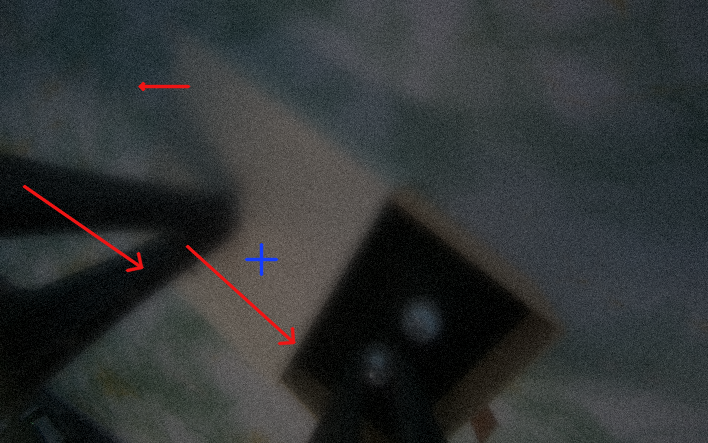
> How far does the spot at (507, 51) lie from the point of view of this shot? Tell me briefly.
Roughly 8.7 cm from the viewpoint.
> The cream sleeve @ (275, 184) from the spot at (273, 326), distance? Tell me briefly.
That's roughly 5.2 cm.
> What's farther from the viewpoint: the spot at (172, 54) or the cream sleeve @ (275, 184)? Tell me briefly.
The spot at (172, 54) is further away.
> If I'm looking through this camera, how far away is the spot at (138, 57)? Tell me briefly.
About 14.4 cm.
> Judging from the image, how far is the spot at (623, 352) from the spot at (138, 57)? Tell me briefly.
That's roughly 27.0 cm.
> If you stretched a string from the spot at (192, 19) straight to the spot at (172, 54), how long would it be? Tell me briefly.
Straight line: 2.2 cm.
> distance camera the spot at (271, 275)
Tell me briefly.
It's about 9.3 cm away.
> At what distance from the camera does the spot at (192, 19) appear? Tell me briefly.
That's 12.8 cm.
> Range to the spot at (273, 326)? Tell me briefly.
Depth: 9.6 cm.
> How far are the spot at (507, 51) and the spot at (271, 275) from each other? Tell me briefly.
Somewhere around 11.4 cm.
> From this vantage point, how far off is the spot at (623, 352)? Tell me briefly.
Around 9.0 cm.
